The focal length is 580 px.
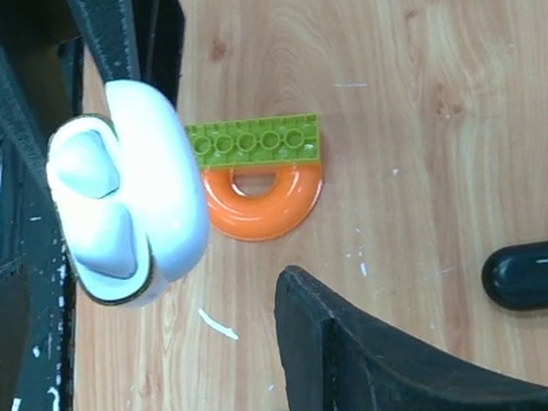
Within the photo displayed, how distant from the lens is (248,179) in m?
0.427

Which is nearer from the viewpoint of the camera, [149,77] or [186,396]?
[149,77]

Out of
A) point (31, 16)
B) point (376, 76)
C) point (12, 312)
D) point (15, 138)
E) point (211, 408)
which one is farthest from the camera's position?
point (376, 76)

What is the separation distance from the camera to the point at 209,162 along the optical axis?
407mm

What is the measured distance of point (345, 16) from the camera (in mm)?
444

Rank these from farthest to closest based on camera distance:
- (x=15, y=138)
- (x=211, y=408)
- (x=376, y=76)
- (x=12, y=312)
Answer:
1. (x=376, y=76)
2. (x=211, y=408)
3. (x=15, y=138)
4. (x=12, y=312)

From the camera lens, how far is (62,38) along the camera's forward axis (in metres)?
0.196

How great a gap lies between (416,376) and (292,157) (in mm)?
329

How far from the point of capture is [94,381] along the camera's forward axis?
0.412 metres

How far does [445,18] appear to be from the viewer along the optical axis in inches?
17.06

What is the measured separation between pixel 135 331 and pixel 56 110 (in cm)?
27.2

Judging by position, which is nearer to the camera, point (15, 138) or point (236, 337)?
point (15, 138)

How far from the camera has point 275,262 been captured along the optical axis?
16.26 inches

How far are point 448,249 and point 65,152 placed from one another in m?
0.308

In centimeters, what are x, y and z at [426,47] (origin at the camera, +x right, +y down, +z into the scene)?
(10.4, -11.1, 43.0)

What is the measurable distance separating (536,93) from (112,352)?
0.340m

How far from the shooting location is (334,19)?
0.445m

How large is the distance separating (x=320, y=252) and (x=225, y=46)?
0.176 meters

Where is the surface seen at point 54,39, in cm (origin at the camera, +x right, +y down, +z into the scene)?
(-7.8, -5.9, 19.6)

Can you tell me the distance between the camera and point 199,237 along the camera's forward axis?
0.132m

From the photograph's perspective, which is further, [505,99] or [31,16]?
[505,99]

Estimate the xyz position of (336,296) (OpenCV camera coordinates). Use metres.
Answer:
(0.012, 0.018, 0.121)

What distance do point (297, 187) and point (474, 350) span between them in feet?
0.493
